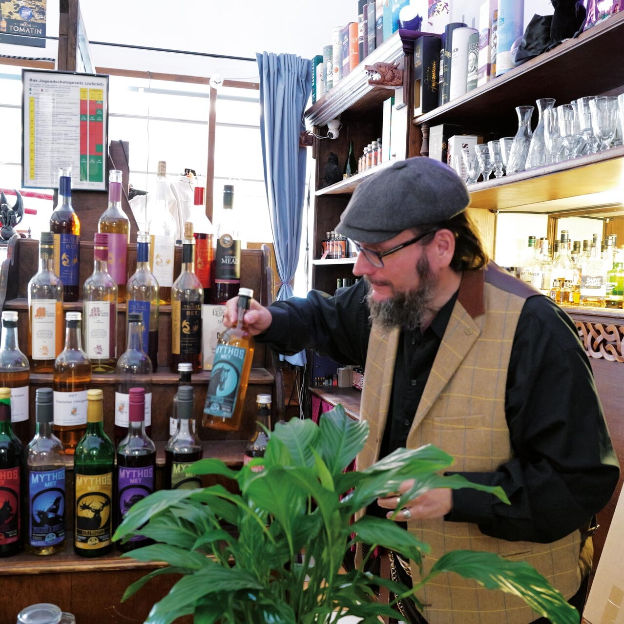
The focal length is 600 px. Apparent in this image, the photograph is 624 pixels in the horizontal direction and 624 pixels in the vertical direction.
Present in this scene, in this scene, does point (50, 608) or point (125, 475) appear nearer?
point (50, 608)

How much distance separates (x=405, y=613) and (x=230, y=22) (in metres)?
4.56

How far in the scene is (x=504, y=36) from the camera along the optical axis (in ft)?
6.63

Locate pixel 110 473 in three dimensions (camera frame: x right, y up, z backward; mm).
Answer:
(-438, -352, -1301)

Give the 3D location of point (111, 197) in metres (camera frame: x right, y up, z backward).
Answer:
(-0.54, 0.31, -1.61)

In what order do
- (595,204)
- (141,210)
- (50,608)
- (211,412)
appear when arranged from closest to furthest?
(50,608) → (211,412) → (595,204) → (141,210)

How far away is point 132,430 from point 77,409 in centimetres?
16

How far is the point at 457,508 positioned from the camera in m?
1.10

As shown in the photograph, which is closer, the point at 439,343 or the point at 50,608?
the point at 50,608

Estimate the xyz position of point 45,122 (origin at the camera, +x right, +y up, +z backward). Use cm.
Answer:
(-91, 64, -204)

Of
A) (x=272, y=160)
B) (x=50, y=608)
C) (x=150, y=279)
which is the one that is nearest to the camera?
(x=50, y=608)

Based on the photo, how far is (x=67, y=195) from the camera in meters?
1.61

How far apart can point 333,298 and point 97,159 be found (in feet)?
3.22

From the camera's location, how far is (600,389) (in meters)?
1.73

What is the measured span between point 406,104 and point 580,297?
1247 mm

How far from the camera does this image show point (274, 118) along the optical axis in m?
4.82

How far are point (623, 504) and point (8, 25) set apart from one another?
267cm

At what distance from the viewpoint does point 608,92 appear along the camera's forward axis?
198 centimetres

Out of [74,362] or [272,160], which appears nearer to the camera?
[74,362]

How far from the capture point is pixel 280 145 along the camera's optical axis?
484 cm

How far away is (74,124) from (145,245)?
83 cm

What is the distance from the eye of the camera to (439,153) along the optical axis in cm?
249

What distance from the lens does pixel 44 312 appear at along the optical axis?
1476 millimetres
